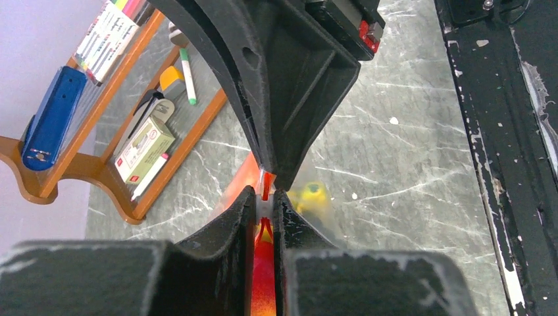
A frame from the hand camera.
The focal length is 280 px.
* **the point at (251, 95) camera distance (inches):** 5.0
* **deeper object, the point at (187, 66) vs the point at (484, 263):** point at (187, 66)
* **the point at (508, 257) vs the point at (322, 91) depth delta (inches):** 4.9
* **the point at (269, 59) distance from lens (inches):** 4.9
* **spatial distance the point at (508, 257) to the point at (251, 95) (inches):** 12.3
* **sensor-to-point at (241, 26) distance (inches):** 3.9
